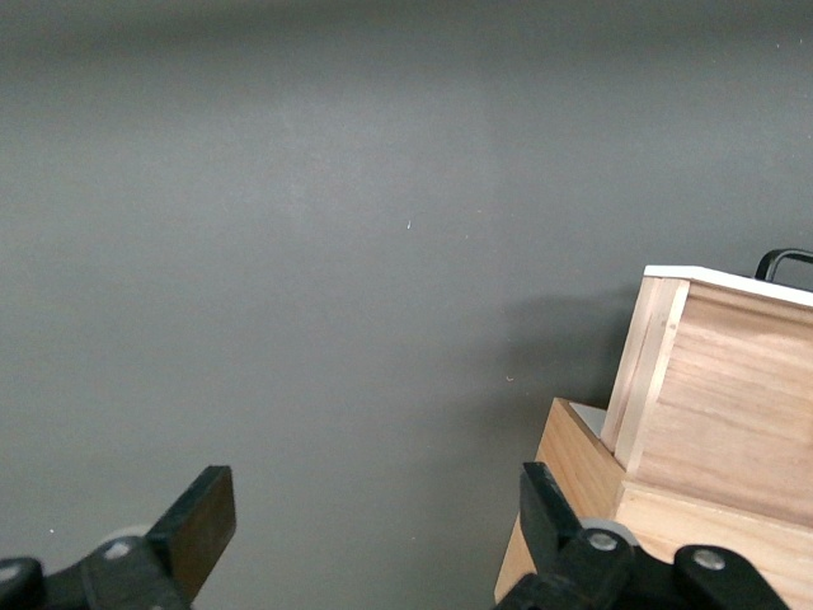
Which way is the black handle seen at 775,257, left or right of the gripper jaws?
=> right
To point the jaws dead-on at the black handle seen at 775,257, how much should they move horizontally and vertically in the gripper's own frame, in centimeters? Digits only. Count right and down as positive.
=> (29.7, -8.4)
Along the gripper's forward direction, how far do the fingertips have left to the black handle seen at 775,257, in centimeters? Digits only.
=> 22.8
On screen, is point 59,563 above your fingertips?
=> no
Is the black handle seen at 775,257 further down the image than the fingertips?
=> no
